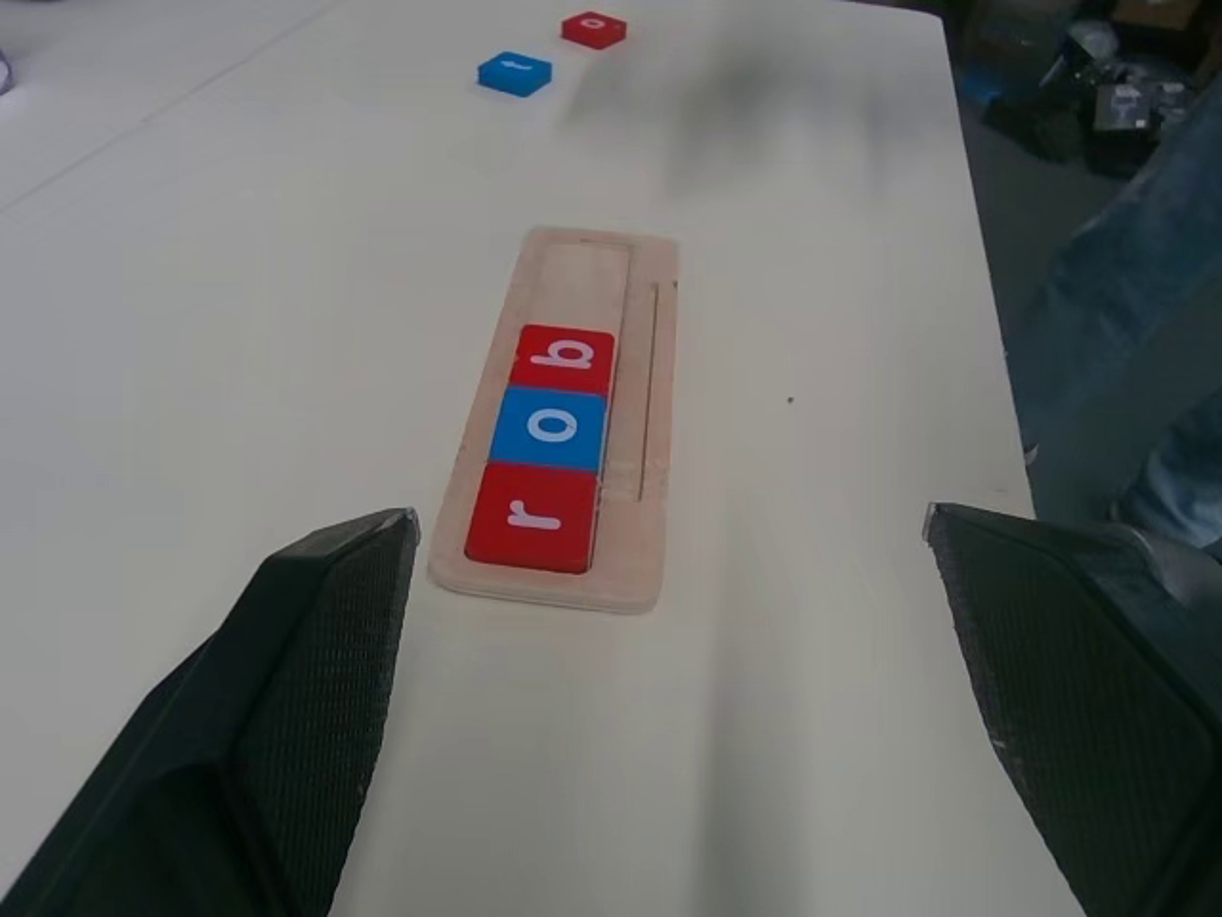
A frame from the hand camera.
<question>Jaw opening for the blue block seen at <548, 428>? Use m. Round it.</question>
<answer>The width across the blue block seen at <548, 428> works out to 0.03 m.</answer>
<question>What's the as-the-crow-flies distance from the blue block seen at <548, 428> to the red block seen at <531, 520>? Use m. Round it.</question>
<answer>The red block seen at <531, 520> lies at a distance from the blue block seen at <548, 428> of about 0.04 m.</answer>
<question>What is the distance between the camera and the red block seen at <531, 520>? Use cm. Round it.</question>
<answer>The red block seen at <531, 520> sits 21 cm from the camera.</answer>
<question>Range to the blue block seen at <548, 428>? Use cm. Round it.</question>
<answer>From the viewpoint of this photo, the blue block seen at <548, 428> is 24 cm away.</answer>
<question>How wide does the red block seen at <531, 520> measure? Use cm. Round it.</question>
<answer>The breadth of the red block seen at <531, 520> is about 3 cm.</answer>
